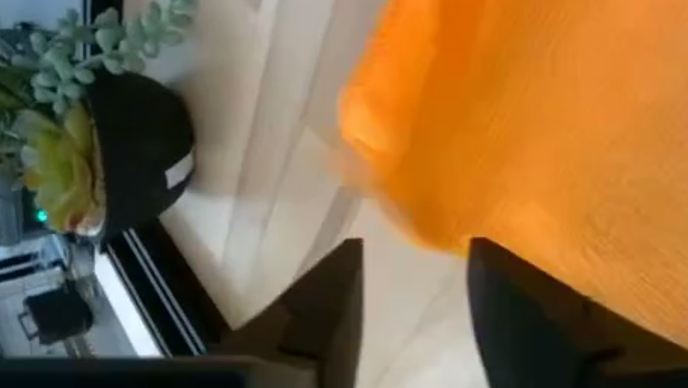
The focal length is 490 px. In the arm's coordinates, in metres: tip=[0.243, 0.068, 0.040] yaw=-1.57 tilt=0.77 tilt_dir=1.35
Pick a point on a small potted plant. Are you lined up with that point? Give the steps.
Small potted plant: at (94, 148)
Where the gripper would land if it went straight down: (513, 227)
Error right in the image ≈ -0.198 m
Error up in the image ≈ 0.012 m
Image right, in the arm's axes = (cos(yaw), sin(yaw)) = (cos(-1.57), sin(-1.57)) = (0.001, -1.000)
Image up, in the arm's axes = (-sin(yaw), cos(yaw)) = (1.000, 0.001)
Move = error right × image right + error up × image up = -0.198 × (0.001, -1.000) + 0.012 × (1.000, 0.001) = (0.012, 0.198) m
New position = tip + move = (0.243, 0.068) + (0.012, 0.198) = (0.255, 0.266) m
Length of the move = √(0.012² + 0.198²) = 0.198 m
Lined up (within 0.02 m)? 0.198 ≥ 0.02, so no
